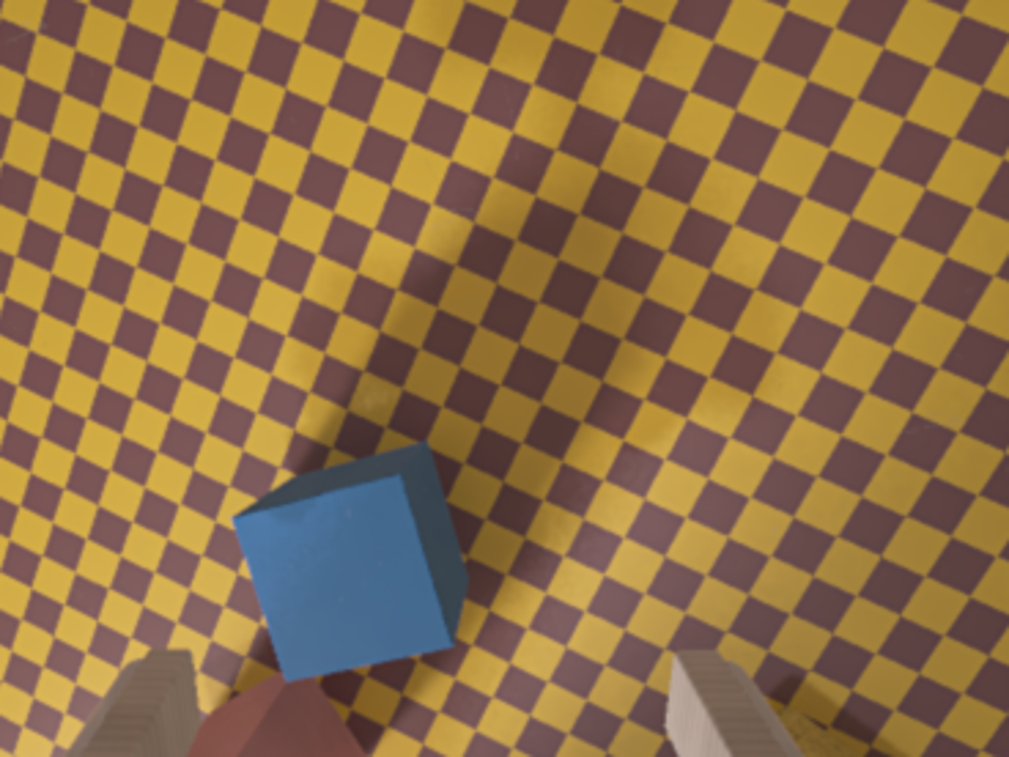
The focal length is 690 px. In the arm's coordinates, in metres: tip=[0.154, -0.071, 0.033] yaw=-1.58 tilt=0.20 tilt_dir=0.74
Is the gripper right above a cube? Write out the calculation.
Cube: pixel (355, 563)
Going straight down, the gripper lands at: (476, 519)
Error right in the picture ≈ -0.029 m
Error up in the picture ≈ 0.001 m
Picture right, in the arm's axes = (cos(yaw), sin(yaw)) = (cos(-1.58), sin(-1.58)) = (-0.009, -1.000)
Picture up, in the arm's axes = (-sin(yaw), cos(yaw)) = (1.000, -0.009)
Move = error right * picture right + error up * picture up = -0.029 * (-0.009, -1.000) + 0.001 * (1.000, -0.009) = (0.001, 0.029) m
Goal = tip + move = (0.154, -0.071) + (0.001, 0.029) = (0.155, -0.042) m
Distance to move = sqrt(0.001^2 + 0.029^2) = 0.029 m
Lined up (within 0.02 m)? 0.029 >= 0.02, so no
